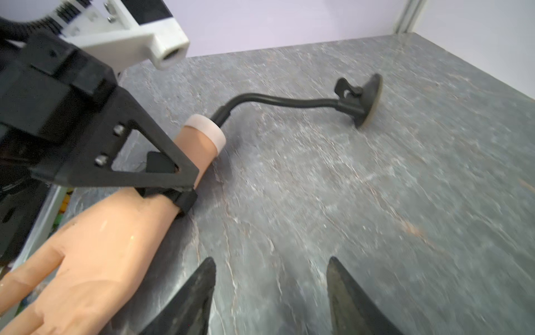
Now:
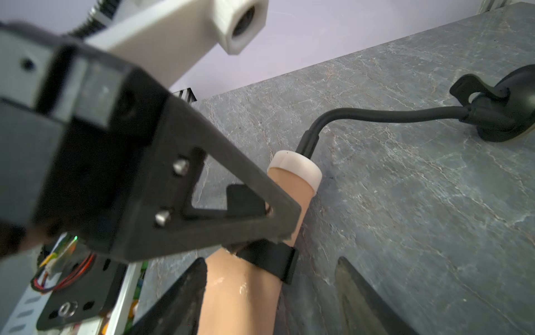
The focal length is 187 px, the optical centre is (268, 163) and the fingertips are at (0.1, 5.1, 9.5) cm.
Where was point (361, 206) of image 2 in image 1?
[273, 167]
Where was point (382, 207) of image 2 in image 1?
[288, 169]
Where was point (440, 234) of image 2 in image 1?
[321, 187]
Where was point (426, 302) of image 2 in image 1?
[301, 229]
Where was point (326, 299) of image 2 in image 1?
[233, 233]
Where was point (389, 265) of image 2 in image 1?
[283, 207]
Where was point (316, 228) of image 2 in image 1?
[234, 183]
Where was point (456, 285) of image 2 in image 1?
[322, 217]
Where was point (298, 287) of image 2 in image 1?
[212, 225]
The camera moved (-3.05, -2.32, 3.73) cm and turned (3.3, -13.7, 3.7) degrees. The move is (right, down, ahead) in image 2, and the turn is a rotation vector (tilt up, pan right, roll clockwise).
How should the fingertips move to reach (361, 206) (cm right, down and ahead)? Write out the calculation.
In image 1: (273, 167)
Lens distortion: small
Corrected for the turn = (273, 167) rotated by (-3.3, 13.7, -3.7) degrees = (320, 176)
Disparity in x = 320 - 361 = -41 px
Pixels from centre = 320 - 268 = 52 px
Depth = (focal length × move right - pixels from centre × move ahead) / disparity = (187 × (-3.05) - 52 × 3.73) / (-41) = (-570.35 - 193.96) / (-41) = -764.31 / (-41) = 18.6 cm
Right of the camera ≈ 9.2 cm
Down from the camera ≈ 4.0 cm
From the fingertips = (right, down, depth) - fingertips = (9.2, 4.0, 18.6) - (0.1, 5.1, 9.5) = (9.1, -1.1, 9.1) cm
Between the fingers? no
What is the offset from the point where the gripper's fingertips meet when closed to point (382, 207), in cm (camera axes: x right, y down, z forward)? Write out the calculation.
In image 1: (288, 169)
Lens distortion: small
Corrected for the turn = (288, 169) rotated by (-3.3, 13.7, -3.7) degrees = (336, 178)
Disparity in x = 336 - 382 = -46 px
Pixels from centre = 336 - 268 = 68 px
Depth = (focal length × move right - pixels from centre × move ahead) / disparity = (187 × (-3.05) - 68 × 3.73) / (-46) = (-570.35 - 253.64) / (-46) = -823.99 / (-46) = 17.9 cm
Right of the camera ≈ 10.9 cm
Down from the camera ≈ 4.0 cm
From the fingertips = (right, down, depth) - fingertips = (10.9, 4.0, 17.9) - (0.1, 5.1, 9.5) = (10.8, -1.1, 8.4) cm
Between the fingers? no
